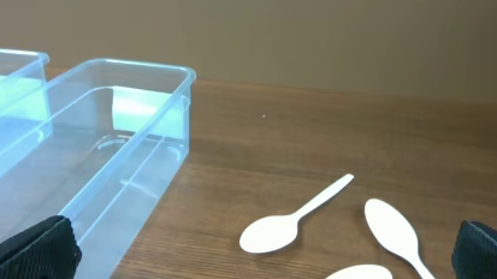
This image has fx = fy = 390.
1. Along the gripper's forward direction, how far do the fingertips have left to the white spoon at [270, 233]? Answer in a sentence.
The forward distance from the fingertips along the tool axis to the white spoon at [270, 233] is 18.6 cm.
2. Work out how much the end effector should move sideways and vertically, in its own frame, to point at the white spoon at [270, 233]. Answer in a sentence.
To line the gripper up with the white spoon at [270, 233] in its own frame, it should move 0.3 cm right and 17.9 cm down.
